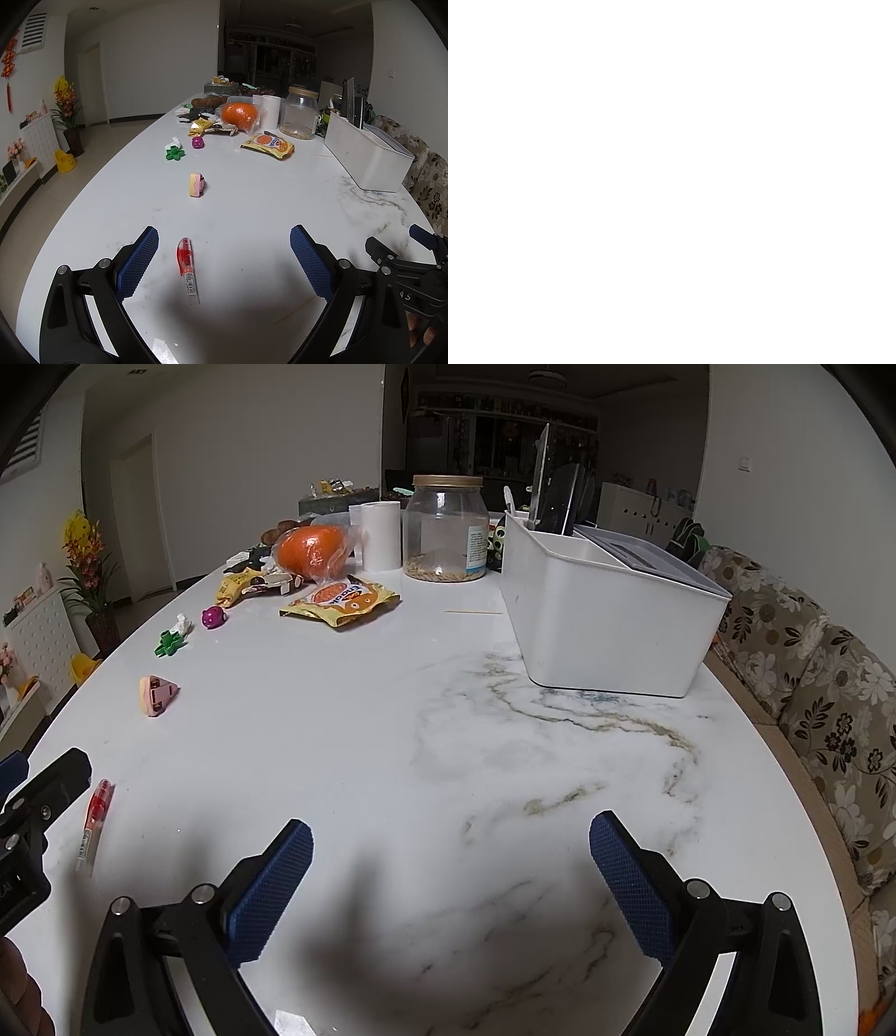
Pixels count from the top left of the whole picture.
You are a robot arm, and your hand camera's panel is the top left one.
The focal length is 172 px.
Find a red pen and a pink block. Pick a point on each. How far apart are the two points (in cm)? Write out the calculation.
Red pen: pixel (187, 267), depth ≈ 15.5 cm
Pink block: pixel (197, 185), depth ≈ 24.1 cm
Difference across the image ≈ 8.2 cm
Depth difference = 24.1 - 15.5 = 8.6 cm
Straight-line distance = √(difference across the image² + depth difference²) = √(8.2² + 8.6²) = 11.9 cm
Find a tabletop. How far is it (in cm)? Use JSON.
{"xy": [252, 202], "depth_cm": 24.6}
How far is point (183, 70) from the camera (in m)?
2.448
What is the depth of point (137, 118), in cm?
295.2
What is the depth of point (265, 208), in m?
0.236
